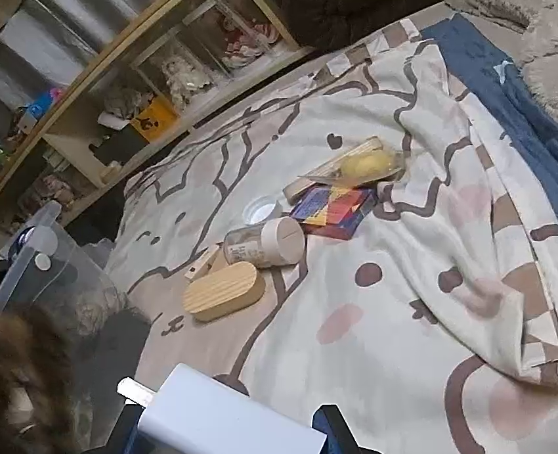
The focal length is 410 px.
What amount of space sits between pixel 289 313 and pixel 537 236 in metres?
0.23

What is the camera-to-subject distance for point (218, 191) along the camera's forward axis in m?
0.62

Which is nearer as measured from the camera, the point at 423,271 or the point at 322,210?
the point at 423,271

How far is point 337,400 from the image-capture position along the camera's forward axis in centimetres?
26.6

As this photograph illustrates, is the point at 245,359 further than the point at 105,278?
No

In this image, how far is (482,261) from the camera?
0.25 meters

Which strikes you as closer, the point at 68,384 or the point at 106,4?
the point at 68,384

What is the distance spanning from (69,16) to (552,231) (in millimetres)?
1344

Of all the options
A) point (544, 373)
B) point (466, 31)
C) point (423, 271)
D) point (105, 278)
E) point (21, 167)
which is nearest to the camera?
point (544, 373)

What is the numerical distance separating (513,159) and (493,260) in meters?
0.11

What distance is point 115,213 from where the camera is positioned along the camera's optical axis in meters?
1.23

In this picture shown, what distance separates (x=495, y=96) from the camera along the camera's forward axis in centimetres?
39.7

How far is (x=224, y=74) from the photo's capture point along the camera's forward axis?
99.0 centimetres

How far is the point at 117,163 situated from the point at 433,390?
1.08m

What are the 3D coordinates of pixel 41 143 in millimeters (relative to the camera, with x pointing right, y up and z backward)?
(-701, 287, -1064)

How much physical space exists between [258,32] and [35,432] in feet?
2.99

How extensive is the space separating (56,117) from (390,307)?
103.5cm

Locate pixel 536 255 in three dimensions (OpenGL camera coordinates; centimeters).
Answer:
(17.7, -1.0, -23.8)

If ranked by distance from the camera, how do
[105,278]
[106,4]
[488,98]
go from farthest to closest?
[106,4]
[105,278]
[488,98]

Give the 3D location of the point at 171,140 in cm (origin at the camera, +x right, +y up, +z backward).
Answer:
(-27.1, 23.3, -101.9)

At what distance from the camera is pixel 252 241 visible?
42.2 cm

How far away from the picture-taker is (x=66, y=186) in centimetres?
120.8

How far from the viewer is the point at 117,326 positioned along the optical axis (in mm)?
451
